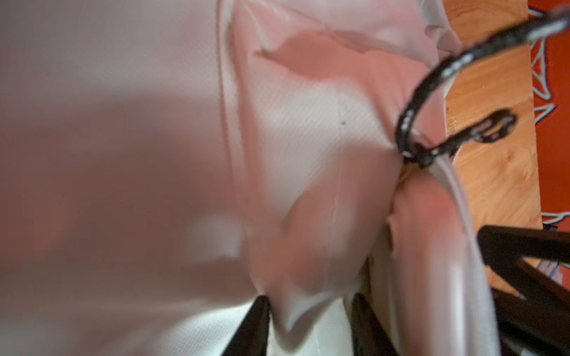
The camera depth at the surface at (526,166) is 0.32 m.
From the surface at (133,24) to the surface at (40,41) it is 0.02 m.
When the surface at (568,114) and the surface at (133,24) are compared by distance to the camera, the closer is the surface at (133,24).
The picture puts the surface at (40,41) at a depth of 0.07 m.
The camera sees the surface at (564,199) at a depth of 0.39 m.
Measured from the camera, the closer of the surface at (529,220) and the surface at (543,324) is the surface at (543,324).
